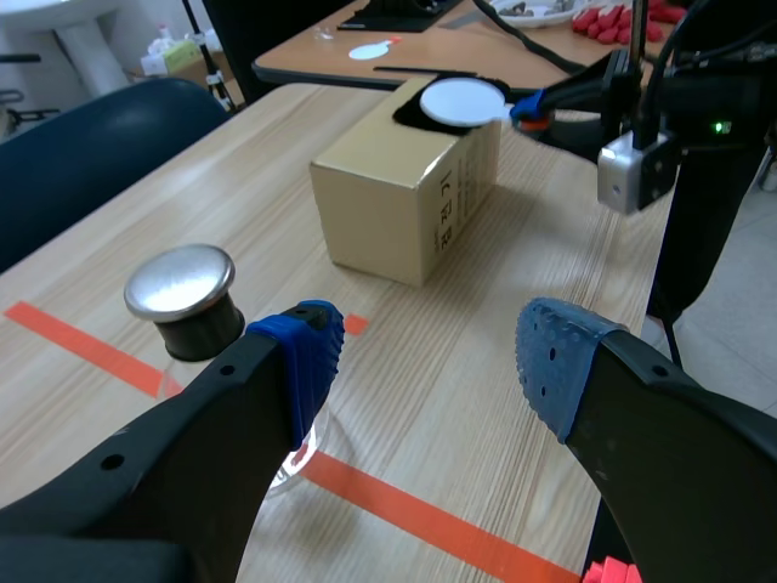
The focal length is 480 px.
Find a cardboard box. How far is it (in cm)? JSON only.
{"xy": [406, 194], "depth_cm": 34.8}
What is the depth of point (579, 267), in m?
0.408
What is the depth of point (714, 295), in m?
1.295
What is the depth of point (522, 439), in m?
0.307
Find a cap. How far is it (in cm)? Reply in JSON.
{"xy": [183, 281], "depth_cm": 21.4}
